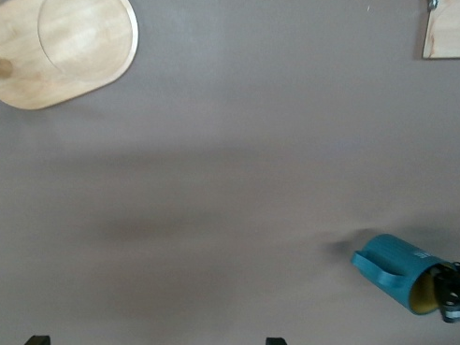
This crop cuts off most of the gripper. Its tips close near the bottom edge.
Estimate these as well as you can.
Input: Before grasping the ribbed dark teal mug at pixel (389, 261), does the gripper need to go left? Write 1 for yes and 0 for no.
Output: 0
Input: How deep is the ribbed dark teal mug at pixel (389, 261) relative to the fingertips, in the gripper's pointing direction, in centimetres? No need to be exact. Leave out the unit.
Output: 33
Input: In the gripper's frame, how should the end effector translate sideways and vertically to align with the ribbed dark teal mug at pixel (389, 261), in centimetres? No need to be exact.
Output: 30 right and 4 down
